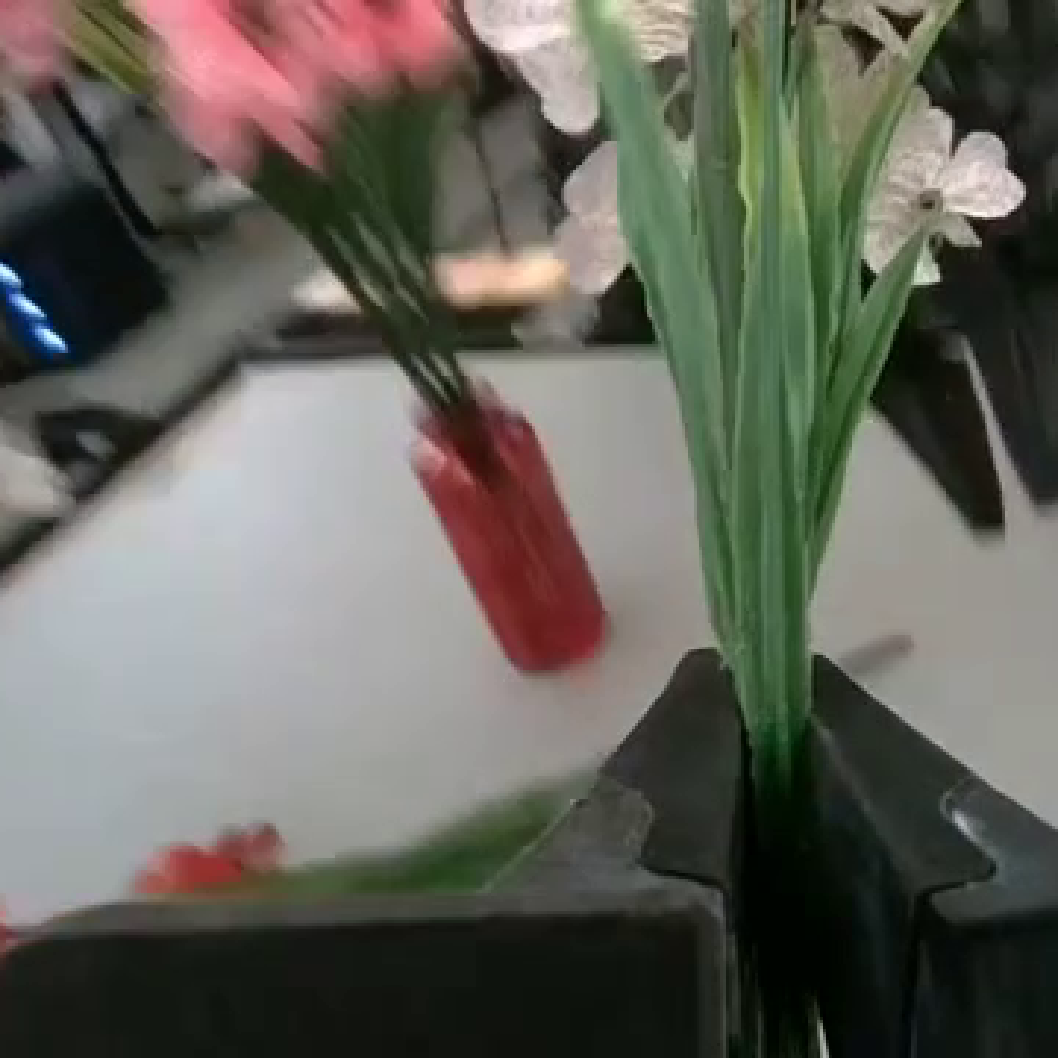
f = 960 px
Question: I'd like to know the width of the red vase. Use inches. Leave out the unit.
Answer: 1.9

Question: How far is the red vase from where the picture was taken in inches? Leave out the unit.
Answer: 15.0

